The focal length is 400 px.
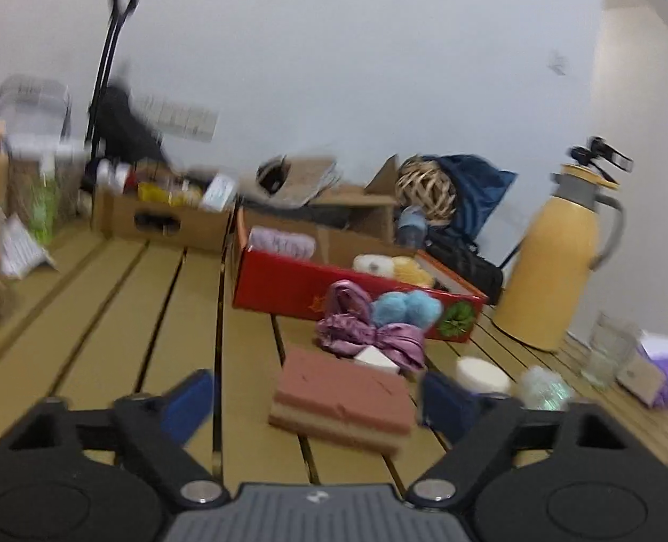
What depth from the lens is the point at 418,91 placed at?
1186mm

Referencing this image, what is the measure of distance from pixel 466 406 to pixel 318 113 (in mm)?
1152

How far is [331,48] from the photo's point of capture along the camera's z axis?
1075mm

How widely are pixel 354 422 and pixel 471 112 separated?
1.28 meters

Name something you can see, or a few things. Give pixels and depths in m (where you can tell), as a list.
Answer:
- blue fluffy ball [399, 307]: 0.415 m
- round white puff [480, 373]: 0.376 m
- red box [317, 286]: 0.441 m
- iridescent mesh pouf [542, 389]
- glass [609, 352]
- yellow thermos jug [555, 260]: 0.567 m

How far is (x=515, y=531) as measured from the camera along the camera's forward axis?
0.05 metres

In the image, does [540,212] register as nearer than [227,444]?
No

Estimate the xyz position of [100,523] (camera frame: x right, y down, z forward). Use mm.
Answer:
(-35, 38, 44)

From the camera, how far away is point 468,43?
116.8cm

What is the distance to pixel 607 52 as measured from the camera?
2.12 meters

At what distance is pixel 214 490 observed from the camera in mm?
59

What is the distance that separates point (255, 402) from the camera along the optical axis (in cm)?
28.5

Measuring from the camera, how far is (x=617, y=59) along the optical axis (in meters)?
2.03

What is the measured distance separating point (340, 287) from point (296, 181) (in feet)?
1.68

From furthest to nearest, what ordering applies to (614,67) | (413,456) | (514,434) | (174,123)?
(614,67) → (174,123) → (413,456) → (514,434)

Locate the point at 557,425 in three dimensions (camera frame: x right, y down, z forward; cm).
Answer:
(5.6, 3.8, 8.3)

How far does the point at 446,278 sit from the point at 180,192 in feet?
1.43
